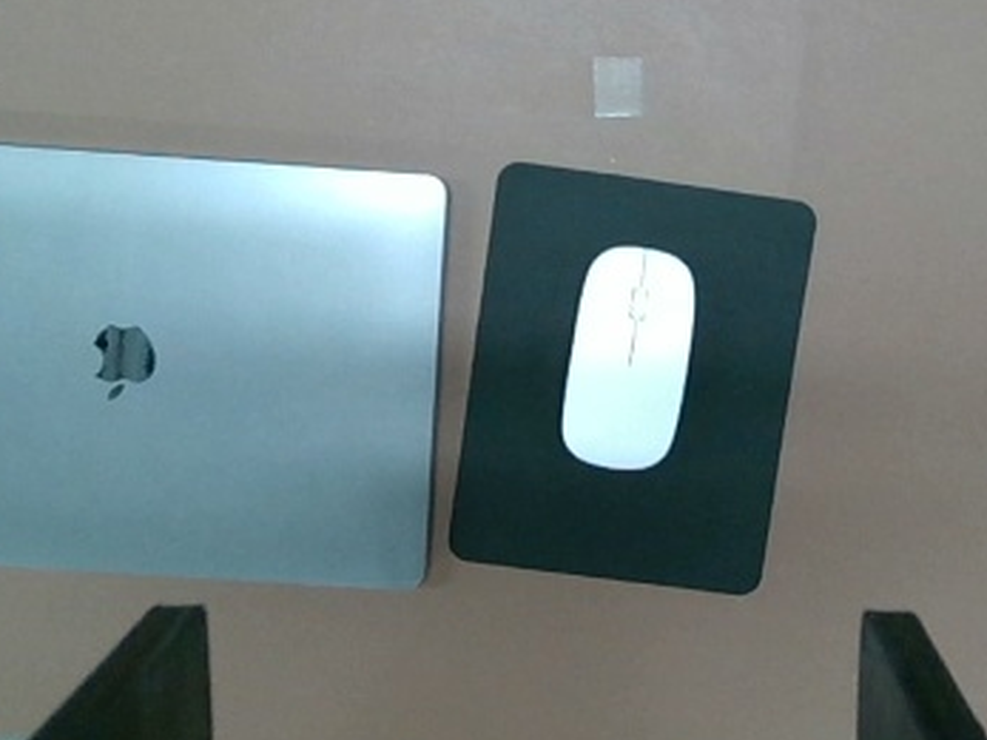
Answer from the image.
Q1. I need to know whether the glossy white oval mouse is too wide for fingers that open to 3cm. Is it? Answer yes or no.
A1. Yes.

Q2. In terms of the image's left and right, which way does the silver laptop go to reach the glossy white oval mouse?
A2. right

